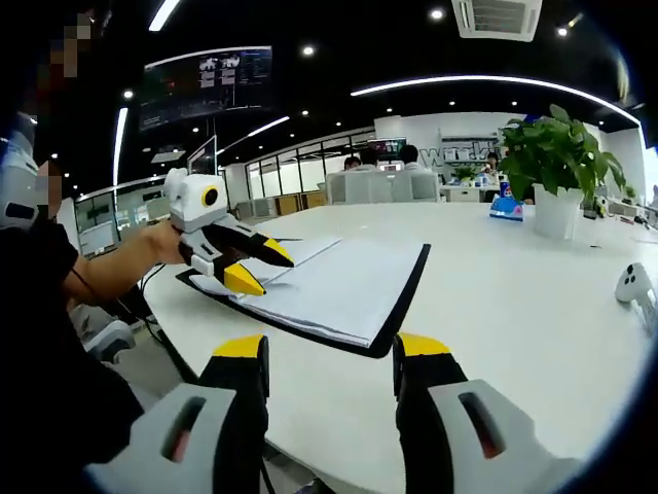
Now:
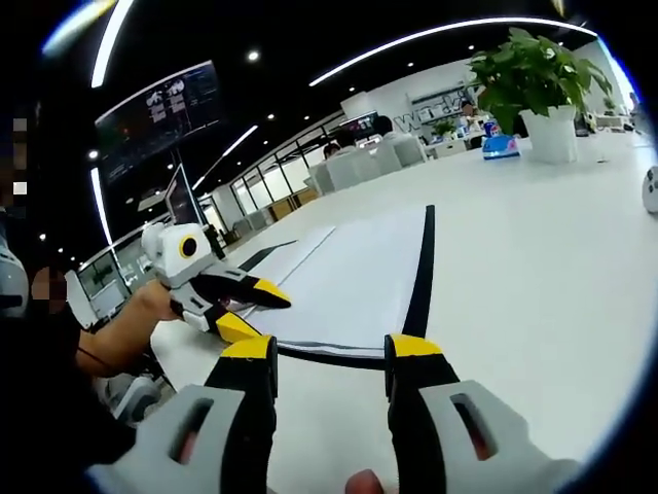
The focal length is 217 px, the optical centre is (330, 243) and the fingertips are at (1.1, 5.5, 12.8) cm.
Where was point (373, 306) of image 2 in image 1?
[362, 308]
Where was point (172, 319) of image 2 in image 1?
[175, 263]
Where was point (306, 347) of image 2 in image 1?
[304, 325]
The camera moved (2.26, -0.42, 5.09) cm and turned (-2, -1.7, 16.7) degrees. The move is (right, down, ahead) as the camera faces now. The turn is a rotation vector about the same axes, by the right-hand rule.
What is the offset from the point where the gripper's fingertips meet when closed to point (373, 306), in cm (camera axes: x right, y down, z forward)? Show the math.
Same point in image 1: (362, 308)
Lens distortion: small
Corrected for the turn = (362, 308) rotated by (2, 1.7, -16.7) degrees = (384, 288)
Disparity in y = 288 − 306 = -18 px
Pixels from centre = 288 − 243 = 45 px
Depth = (focal length × move down − pixels from centre × move ahead) ÷ disparity = (217 × (-0.42) − 45 × 5.09) ÷ (-18) = (-91.14 − 229.05) ÷ (-18) = -320.19 ÷ (-18) = 17.8 cm
Right of the camera ≈ 3.7 cm
Down from the camera ≈ 5.4 cm
Offset = (right, down, depth) − fingertips = (3.7, 5.4, 17.8) − (1.1, 5.5, 12.8) = (2.6, -0.1, 5.0) cm
Would the fingertips close on that exact spot? no
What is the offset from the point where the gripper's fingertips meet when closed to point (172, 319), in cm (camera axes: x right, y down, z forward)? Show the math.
Same point in image 1: (175, 263)
Lens distortion: too large to triangulate
Depth by eye ≈ 22.4 cm
Right of the camera ≈ -21.6 cm
Down from the camera ≈ 10.4 cm
Offset = (right, down, depth) − fingertips = (-21.6, 10.4, 22.4) − (1.1, 5.5, 12.8) = (-22.7, 4.9, 9.6) cm
Would the fingertips close on that exact spot? no
